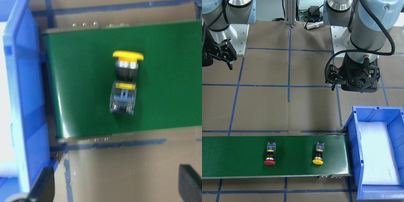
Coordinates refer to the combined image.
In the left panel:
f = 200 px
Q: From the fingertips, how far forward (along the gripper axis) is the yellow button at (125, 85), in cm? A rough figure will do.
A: 13
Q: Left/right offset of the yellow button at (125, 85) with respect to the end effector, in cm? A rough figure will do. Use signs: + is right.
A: +2
